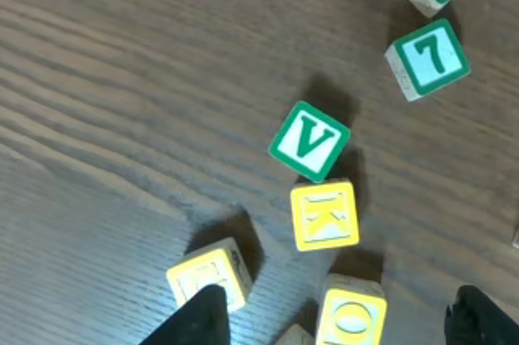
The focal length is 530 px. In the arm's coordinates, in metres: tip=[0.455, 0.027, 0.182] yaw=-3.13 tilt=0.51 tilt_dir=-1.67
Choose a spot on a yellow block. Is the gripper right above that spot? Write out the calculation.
Yellow block: pixel (325, 219)
Spot straight below the gripper: (313, 217)
Error right in the image ~ 0.006 m
Error up in the image ~ -0.001 m
Image right, in the arm's axes = (cos(yaw), sin(yaw)) = (cos(-3.13), sin(-3.13)) = (-1.000, -0.012)
Image up, in the arm's axes = (-sin(yaw), cos(yaw)) = (0.012, -1.000)
Move = error right * image right + error up * image up = 0.006 * (-1.000, -0.012) + (-0.001) * (0.012, -1.000) = (-0.006, 0.001) m
Target = tip + move = (0.455, 0.027) + (-0.006, 0.001) = (0.449, 0.028) m
Length of the move = sqrt((-0.006)**2 + 0.001**2) = 0.006 m
Lined up (within 0.02 m)? 0.006 < 0.02, so yes
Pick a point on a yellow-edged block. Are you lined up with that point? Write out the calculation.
Yellow-edged block: pixel (354, 306)
Spot straight below the gripper: (313, 217)
Error right in the image ~ 0.021 m
Error up in the image ~ -0.043 m
Image right, in the arm's axes = (cos(yaw), sin(yaw)) = (cos(-3.13), sin(-3.13)) = (-1.000, -0.012)
Image up, in the arm's axes = (-sin(yaw), cos(yaw)) = (0.012, -1.000)
Move = error right * image right + error up * image up = 0.021 * (-1.000, -0.012) + (-0.043) * (0.012, -1.000) = (-0.022, 0.043) m
Target = tip + move = (0.455, 0.027) + (-0.022, 0.043) = (0.433, 0.070) m
Length of the move = sqrt((-0.022)**2 + 0.043**2) = 0.048 m
Lined up (within 0.02 m)? 0.048 >= 0.02, so no
